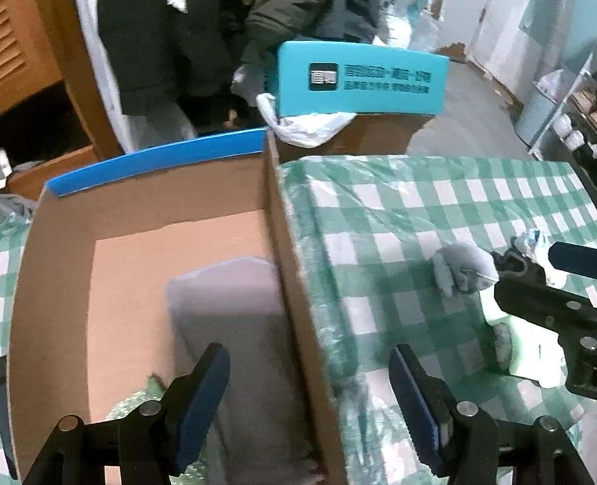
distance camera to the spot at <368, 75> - 46.9 cm.
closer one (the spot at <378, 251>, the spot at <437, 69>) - The spot at <378, 251>.
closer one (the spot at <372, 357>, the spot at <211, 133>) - The spot at <372, 357>.
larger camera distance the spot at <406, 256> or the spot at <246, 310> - The spot at <406, 256>.
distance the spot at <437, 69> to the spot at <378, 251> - 44.1 cm.
